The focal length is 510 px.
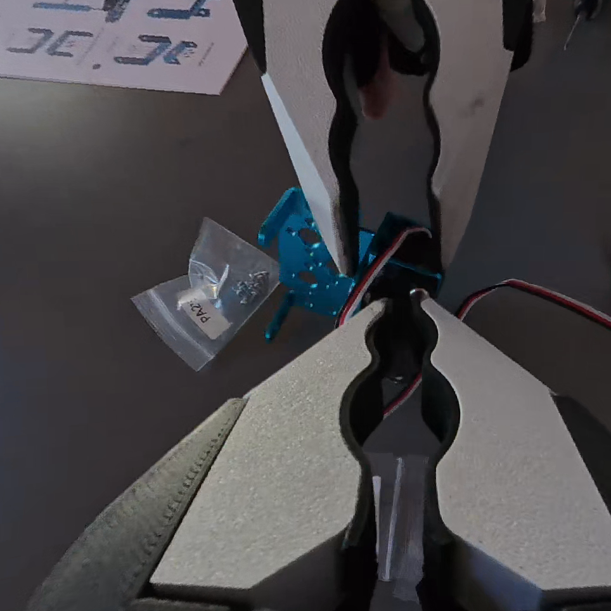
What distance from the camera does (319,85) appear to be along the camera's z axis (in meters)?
0.159

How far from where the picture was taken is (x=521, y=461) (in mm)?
75

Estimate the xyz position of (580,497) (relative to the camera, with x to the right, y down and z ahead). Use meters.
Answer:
(0.041, 0.028, 0.067)

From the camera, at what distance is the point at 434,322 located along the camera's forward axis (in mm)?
115

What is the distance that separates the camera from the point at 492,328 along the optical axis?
196 millimetres

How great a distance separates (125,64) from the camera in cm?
36.0

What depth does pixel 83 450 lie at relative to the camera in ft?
0.723

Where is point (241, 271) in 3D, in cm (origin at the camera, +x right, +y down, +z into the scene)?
(-2.5, -1.4, 23.7)

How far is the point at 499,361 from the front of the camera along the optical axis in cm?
9.9

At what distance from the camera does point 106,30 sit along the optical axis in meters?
0.384

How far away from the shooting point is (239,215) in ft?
0.876
